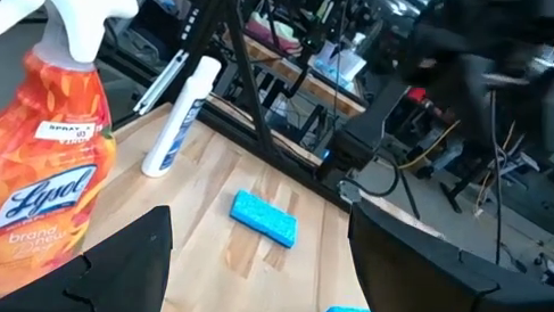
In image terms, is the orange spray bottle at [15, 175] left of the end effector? yes
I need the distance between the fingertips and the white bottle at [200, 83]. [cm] 38.2cm
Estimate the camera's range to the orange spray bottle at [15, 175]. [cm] 23.5cm
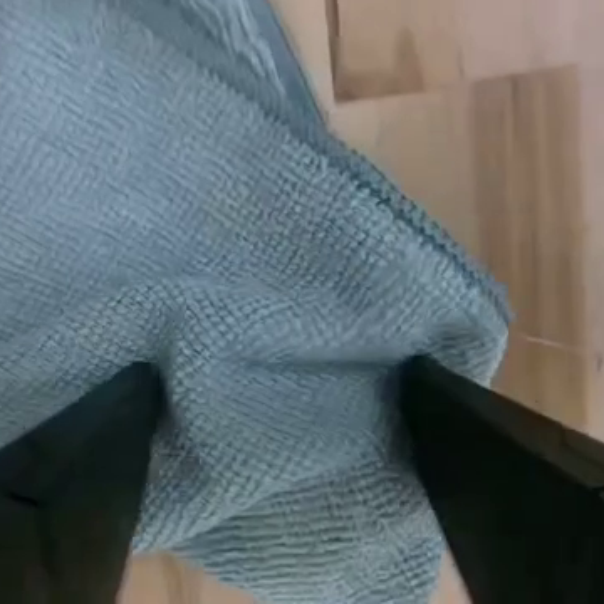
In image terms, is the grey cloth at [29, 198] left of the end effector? yes
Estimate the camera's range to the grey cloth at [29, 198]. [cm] 11.1cm
